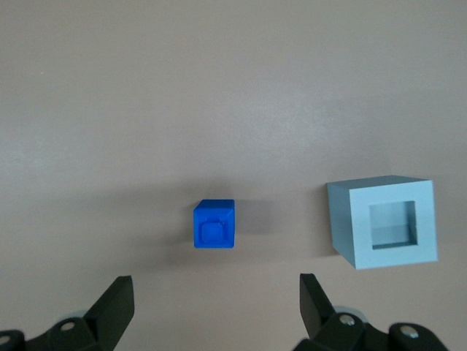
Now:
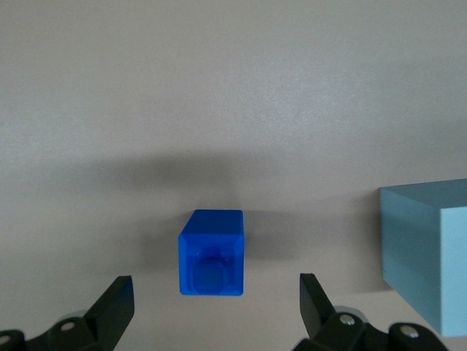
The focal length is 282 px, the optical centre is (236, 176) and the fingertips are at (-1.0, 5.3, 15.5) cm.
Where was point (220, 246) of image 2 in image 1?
[219, 215]
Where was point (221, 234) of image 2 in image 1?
[219, 208]
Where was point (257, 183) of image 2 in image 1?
[244, 181]
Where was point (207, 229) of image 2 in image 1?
[211, 207]
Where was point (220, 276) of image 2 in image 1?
[219, 231]
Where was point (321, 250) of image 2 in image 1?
[289, 226]
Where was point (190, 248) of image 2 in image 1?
[200, 218]
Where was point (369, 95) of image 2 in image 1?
[316, 122]
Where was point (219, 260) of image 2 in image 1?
[218, 222]
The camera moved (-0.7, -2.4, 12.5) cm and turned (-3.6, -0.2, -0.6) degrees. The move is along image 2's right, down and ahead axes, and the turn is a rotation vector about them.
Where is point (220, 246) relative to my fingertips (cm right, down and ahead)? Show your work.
Match in image 1: (219, 215)
Lens distortion: small
Without the rotation = (219, 215) rotated by (3.6, 0.2, 0.6) degrees = (220, 197)
Parallax in y = 197 - 246 = -49 px
Pixels from centre = 197 - 176 = 21 px
Depth = (focal length * move down - pixels from centre * move ahead) / parallax = (282 * (-2.4) - 21 * 12.5) / (-49) = (-676.8 - 262.5) / (-49) = -939.3 / (-49) = 19.2 cm
Right of the camera = (x - centre x) * depth / focal length = (220 - 236) * 19.2 / 282 = -1.1 cm
Down from the camera = (y - centre y) * depth / focal length = (246 - 176) * 19.2 / 282 = 4.8 cm
From the fingertips = (right, down, depth) - fingertips = (-1.1, 4.8, 19.2) - (-1.0, 5.3, 15.5) = (-0.1, -0.5, 3.7) cm
If I closed now, would that point be between the fingertips? no
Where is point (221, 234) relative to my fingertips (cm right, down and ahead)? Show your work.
Match in image 1: (219, 208)
Lens distortion: small
Without the rotation = (219, 208) rotated by (3.6, 0.2, 0.6) degrees = (220, 190)
Parallax in y = 190 - 234 = -44 px
Pixels from centre = 190 - 176 = 14 px
Depth = (focal length * move down - pixels from centre * move ahead) / parallax = (282 * (-2.4) - 14 * 12.5) / (-44) = (-676.8 - 175) / (-44) = -851.8 / (-44) = 19.4 cm
Right of the camera = (x - centre x) * depth / focal length = (221 - 236) * 19.4 / 282 = -1.0 cm
Down from the camera = (y - centre y) * depth / focal length = (234 - 176) * 19.4 / 282 = 4.0 cm
From the fingertips = (right, down, depth) - fingertips = (-1.0, 4.0, 19.4) - (-1.0, 5.3, 15.5) = (0.0, -1.3, 3.9) cm
If I closed now, would that point be between the fingertips? no
